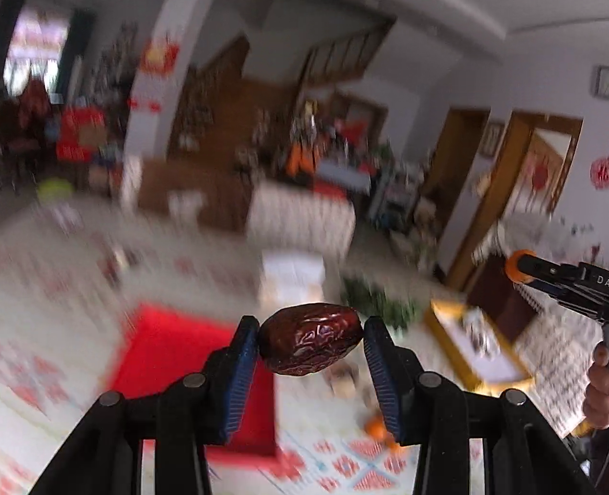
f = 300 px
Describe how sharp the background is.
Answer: Blurry and out of focus.
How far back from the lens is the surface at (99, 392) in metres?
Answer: Somewhere near 0.29 m.
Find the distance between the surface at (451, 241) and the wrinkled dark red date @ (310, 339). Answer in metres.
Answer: It's about 3.46 m.
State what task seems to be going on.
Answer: A gripper is picking up or moving a small wrinkled fruit over a table.
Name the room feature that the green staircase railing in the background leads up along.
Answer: The railing runs along a staircase, but it is brown rather than green.
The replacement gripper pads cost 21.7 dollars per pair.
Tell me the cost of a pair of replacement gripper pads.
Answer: A pair of replacement gripper pads costs 21.7 dollars.
